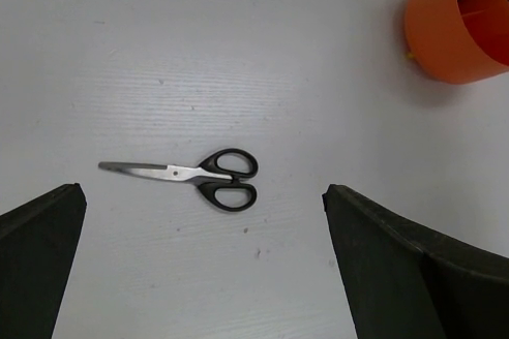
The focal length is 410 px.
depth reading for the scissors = 40.5cm
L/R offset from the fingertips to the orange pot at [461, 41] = right: 27.7cm
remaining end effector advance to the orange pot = 29.2cm
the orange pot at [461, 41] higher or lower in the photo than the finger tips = higher
